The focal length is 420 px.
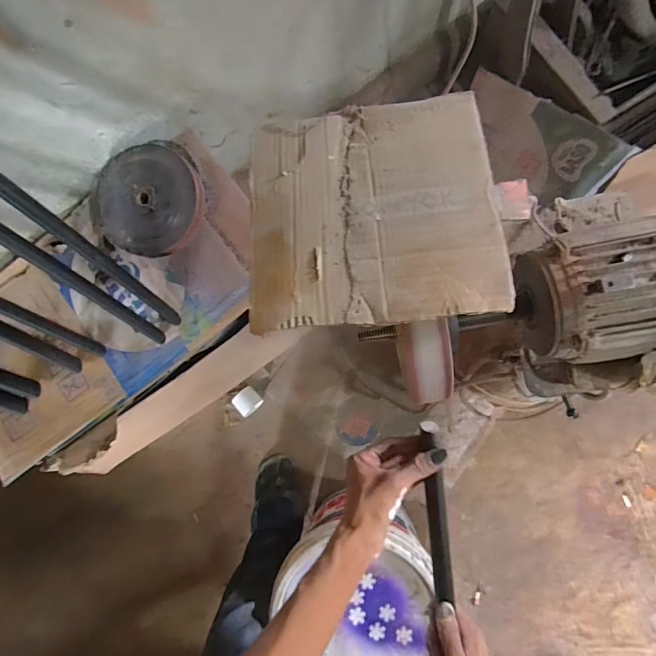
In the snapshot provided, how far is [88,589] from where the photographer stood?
1.280 meters

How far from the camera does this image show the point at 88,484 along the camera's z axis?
4.100 feet

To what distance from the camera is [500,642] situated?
1.010 metres

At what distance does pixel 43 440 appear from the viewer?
0.747 metres

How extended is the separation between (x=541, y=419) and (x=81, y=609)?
145.4 cm

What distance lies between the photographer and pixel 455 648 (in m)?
0.425

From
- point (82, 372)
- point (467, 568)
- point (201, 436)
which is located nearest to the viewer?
point (82, 372)

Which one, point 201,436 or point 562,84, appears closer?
point 562,84

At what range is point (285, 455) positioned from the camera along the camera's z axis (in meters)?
1.089

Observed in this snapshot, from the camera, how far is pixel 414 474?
408 millimetres

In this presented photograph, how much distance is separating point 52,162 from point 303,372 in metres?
0.709

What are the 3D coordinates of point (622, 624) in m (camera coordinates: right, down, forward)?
(0.709, 0.714, 1.000)

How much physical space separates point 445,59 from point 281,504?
1232 millimetres

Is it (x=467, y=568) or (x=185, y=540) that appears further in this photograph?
(x=185, y=540)

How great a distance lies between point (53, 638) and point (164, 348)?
113.1cm

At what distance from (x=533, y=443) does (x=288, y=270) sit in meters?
0.927

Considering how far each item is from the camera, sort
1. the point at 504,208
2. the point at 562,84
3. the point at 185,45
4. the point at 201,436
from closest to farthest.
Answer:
the point at 504,208, the point at 185,45, the point at 562,84, the point at 201,436

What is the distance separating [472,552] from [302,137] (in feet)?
3.485

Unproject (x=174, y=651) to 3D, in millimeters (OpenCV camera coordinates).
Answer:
(-445, 938, 1204)

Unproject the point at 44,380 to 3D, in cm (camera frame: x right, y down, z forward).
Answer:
(-53.1, 9.9, 78.0)

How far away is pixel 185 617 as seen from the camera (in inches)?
48.41

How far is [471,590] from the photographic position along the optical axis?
1.028 meters

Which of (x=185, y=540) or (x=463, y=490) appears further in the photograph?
(x=185, y=540)
